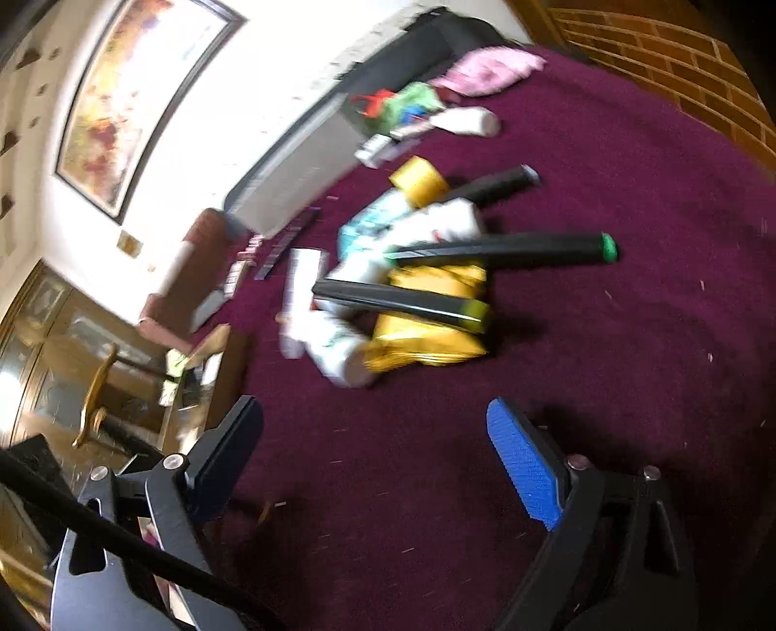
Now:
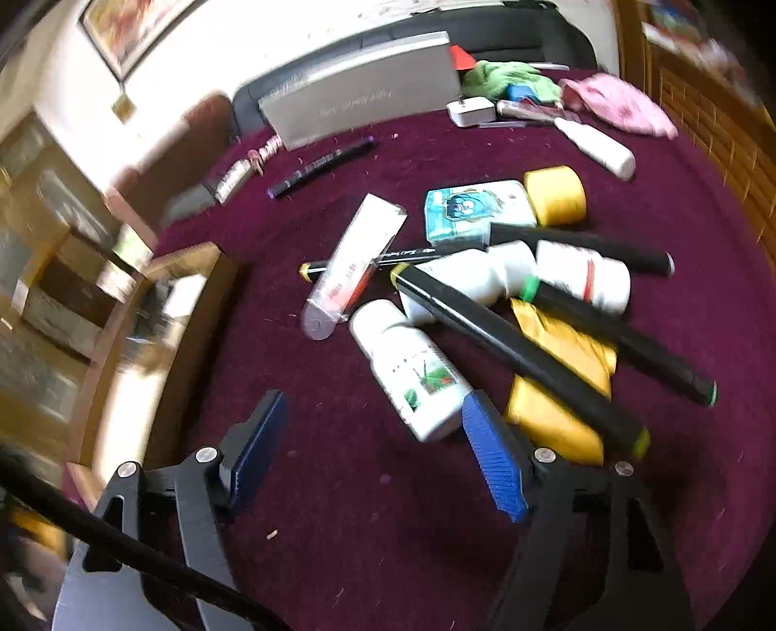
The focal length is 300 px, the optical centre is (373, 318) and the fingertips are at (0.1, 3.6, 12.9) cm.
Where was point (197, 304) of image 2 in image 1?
[219, 367]
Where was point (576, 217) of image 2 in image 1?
[439, 189]
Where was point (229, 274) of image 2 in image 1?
[240, 343]
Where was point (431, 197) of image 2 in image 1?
[341, 231]
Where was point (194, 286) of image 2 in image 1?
[217, 358]
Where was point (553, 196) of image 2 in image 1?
[412, 184]
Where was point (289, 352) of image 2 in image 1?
[278, 376]
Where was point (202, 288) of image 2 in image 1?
[220, 355]
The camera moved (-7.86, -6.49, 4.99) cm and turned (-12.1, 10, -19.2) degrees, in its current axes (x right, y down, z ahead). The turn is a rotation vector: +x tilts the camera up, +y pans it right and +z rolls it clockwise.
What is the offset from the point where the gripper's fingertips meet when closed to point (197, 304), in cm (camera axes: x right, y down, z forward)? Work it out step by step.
Match in image 1: (219, 367)
Lens distortion: significant, but it mostly cancels in the depth
Without the rotation = (219, 367) rotated by (12.1, -10, 19.2) degrees = (147, 237)
Parallax in y = 237 - 304 = -67 px
Pixels from centre = 237 - 318 = -81 px
Depth = (focal length * move down - pixels from centre * move ahead) / parallax = (300 * (-6.49) - (-81) * 4.99) / (-67) = (-1947 - (-404.19)) / (-67) = -1542.81 / (-67) = 23.0 cm
Right of the camera ~ -15.4 cm
Down from the camera ~ -1.2 cm
Offset = (right, down, depth) - fingertips = (-15.4, -1.2, 23.0) - (0.1, 3.6, 12.9) = (-15.5, -4.8, 10.1) cm
Would the fingertips close on that exact spot? no
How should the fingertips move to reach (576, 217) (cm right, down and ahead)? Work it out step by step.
Match in image 1: (439, 189)
Lens distortion: too large to triangulate
Depth by eye ~ 15.9 cm
Right of the camera ~ 13.7 cm
Down from the camera ~ -6.8 cm
Offset = (right, down, depth) - fingertips = (13.7, -6.8, 15.9) - (0.1, 3.6, 12.9) = (13.6, -10.4, 3.0) cm
Would the fingertips close on that exact spot? no
